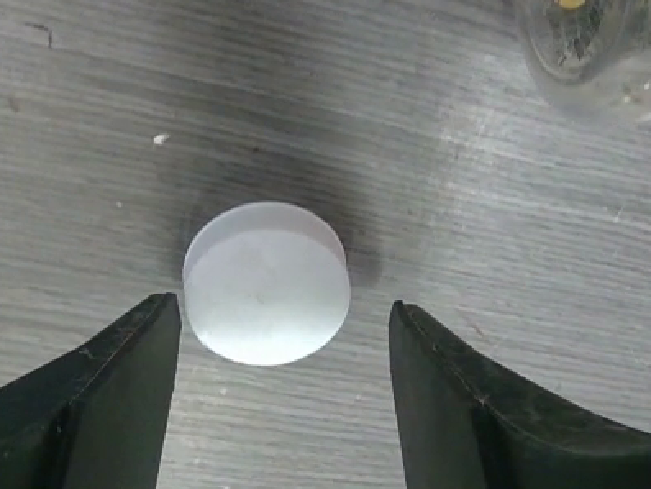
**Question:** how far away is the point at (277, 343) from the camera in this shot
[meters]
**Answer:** 0.151m

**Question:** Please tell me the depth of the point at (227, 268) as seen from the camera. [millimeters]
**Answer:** 135mm

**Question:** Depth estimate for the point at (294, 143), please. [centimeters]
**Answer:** 14.0cm

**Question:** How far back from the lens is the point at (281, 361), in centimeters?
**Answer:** 15.9cm

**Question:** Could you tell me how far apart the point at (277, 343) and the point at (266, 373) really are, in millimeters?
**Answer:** 25mm

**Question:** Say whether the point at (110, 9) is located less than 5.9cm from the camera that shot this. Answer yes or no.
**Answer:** no

